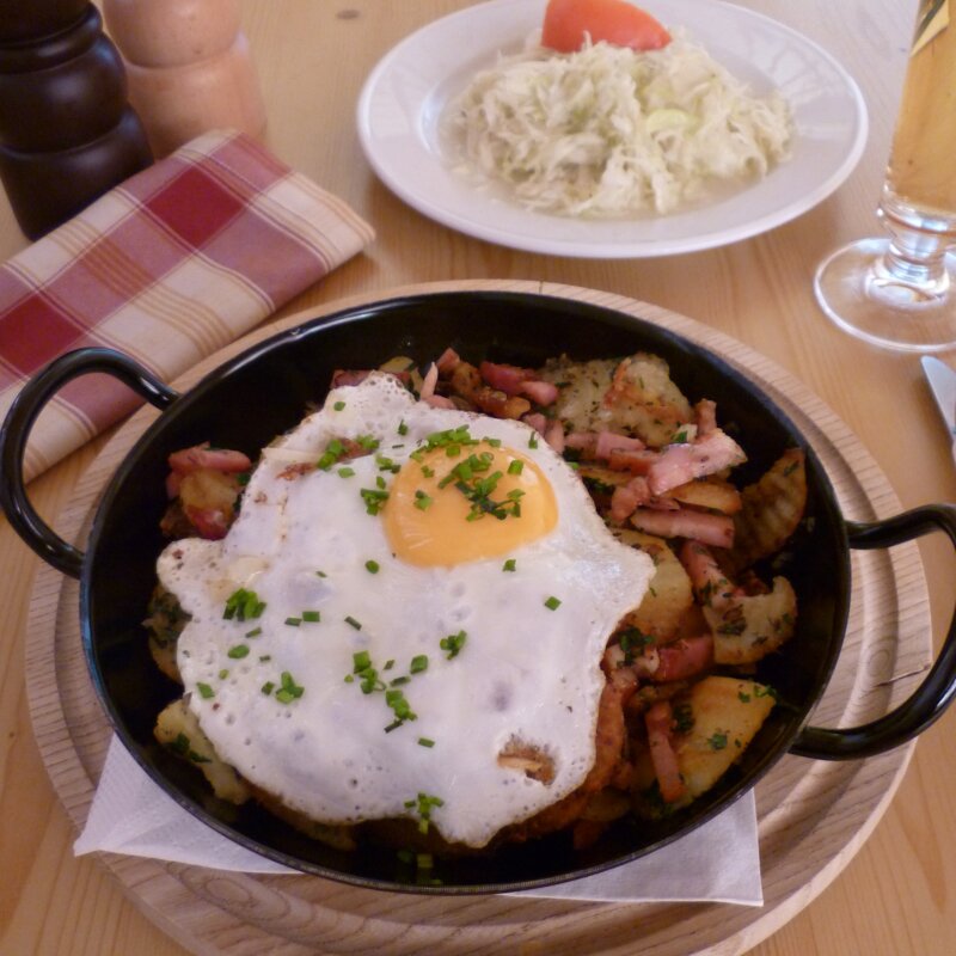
Q1. Camera distance of the crispy fried potato seen at (619, 397)? Use centimetres.
A1. 42.4

Q2. camera to the spot at pixel (397, 705) distance pls
Use centimetres.
A2. 35.1

Q3. How far off is the white paper napkin seen at (637, 881) from whoever took this picture? Use centimetres.
A3. 35.2

Q4. Quick one: depth of the fried egg seen at (405, 617)? Use centimetres.
A4. 36.8

Q5. What is the direct line distance between the white paper napkin seen at (637, 881) and the shredded cabbage salad seen at (617, 127)? Use centimetres.
A5. 32.7

Q6. Of the diced bacon seen at (686, 526) and the shredded cabbage salad seen at (617, 127), which is a longer way from the camera?
A6. shredded cabbage salad

